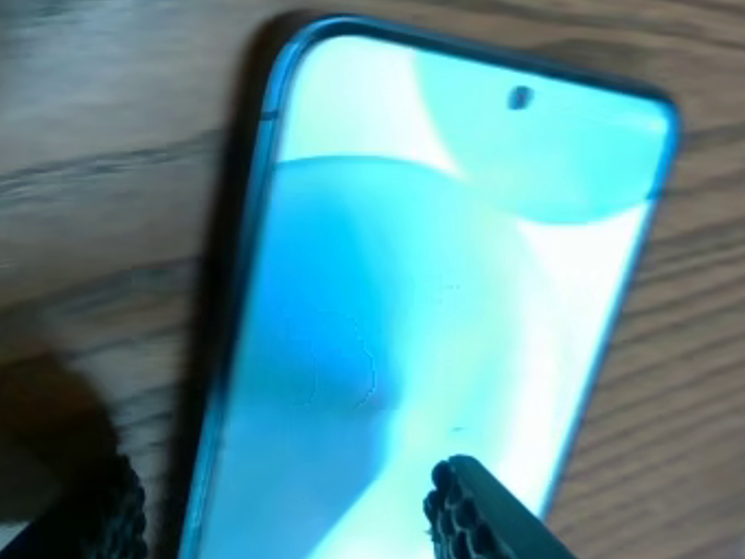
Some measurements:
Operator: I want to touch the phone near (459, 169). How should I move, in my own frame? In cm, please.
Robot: Right: 2.5 centimeters, up: 4.0 centimeters, forward: 1.8 centimeters.
